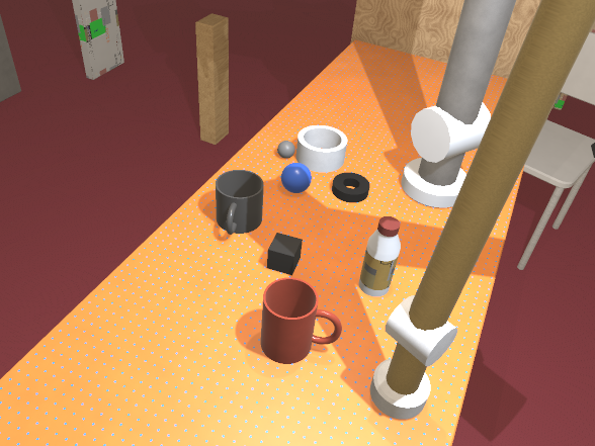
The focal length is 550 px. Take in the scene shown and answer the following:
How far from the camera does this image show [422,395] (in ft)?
2.22

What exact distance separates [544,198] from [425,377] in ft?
7.52

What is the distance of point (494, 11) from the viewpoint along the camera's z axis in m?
0.81

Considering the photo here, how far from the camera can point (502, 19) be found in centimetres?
82.0

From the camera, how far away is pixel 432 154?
38.00 inches

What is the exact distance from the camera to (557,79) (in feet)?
1.42

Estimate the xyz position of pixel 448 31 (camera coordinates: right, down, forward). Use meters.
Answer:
(0.408, -0.515, 1.476)

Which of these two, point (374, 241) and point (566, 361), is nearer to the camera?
point (374, 241)

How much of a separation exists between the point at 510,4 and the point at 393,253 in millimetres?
408

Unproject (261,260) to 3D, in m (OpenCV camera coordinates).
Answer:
(-0.058, 0.061, 0.882)

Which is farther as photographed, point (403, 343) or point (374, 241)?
point (374, 241)

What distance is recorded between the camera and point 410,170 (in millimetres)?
1048

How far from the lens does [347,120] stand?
1.24 m

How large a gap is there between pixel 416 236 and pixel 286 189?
24.9cm

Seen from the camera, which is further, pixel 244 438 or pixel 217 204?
pixel 217 204

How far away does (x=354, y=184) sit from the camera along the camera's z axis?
1.05 meters

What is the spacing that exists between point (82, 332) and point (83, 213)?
1.73m
